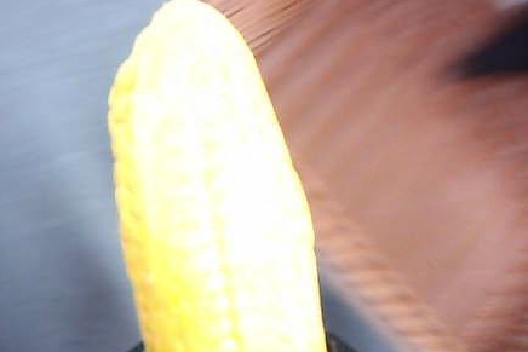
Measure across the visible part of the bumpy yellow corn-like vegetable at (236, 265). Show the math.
Actual size ≈ 3.5 cm
Edge pixels: (131, 279), (314, 255)
Apparent size = sqrt((314 - 131)^2 + (279 - 255)^2) = 185 px
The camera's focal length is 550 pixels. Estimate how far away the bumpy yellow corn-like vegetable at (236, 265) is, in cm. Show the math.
Depth = focal length * actual size / apparent size = 550 * 3.5 / 185 = 10.4 cm
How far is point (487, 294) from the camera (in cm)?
38.2
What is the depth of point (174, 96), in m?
0.10
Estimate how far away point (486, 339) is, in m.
0.37
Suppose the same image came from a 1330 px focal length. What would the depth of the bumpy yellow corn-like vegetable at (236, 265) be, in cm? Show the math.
Depth = focal length * actual size / apparent size = 1330 * 3.5 / 185 = 25.2 cm
